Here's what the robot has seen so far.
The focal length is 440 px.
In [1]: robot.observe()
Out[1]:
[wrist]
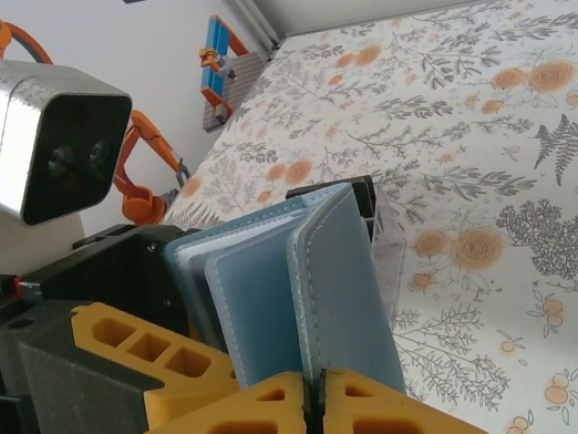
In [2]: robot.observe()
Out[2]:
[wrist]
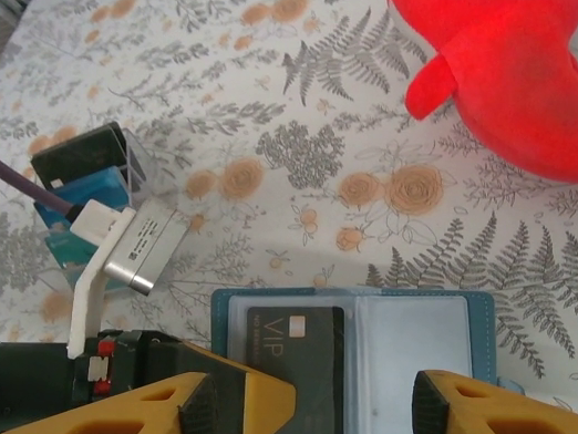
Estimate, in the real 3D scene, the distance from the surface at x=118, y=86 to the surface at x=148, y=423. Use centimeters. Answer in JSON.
{"result_cm": 50.6}
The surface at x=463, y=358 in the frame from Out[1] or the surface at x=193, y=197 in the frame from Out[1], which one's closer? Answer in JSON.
{"result": "surface at x=463, y=358 in the frame from Out[1]"}
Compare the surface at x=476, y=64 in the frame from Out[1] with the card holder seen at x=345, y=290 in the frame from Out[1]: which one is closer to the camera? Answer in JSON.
{"result": "card holder seen at x=345, y=290 in the frame from Out[1]"}
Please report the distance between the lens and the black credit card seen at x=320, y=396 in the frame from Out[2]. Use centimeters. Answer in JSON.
{"result_cm": 22.5}
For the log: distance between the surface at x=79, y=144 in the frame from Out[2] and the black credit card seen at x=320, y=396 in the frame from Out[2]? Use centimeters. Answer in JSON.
{"result_cm": 28.3}
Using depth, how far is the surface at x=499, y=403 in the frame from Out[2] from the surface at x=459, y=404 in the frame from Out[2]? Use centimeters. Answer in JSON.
{"result_cm": 0.7}
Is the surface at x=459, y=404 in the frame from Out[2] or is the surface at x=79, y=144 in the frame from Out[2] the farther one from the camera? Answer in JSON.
{"result": "surface at x=79, y=144 in the frame from Out[2]"}
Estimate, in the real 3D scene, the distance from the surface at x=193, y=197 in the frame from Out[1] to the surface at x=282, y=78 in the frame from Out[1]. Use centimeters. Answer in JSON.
{"result_cm": 24.4}
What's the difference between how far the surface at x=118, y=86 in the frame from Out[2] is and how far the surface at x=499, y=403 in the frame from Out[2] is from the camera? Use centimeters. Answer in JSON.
{"result_cm": 43.9}
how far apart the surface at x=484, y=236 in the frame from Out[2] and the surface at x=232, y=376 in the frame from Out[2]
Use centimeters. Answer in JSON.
{"result_cm": 17.8}
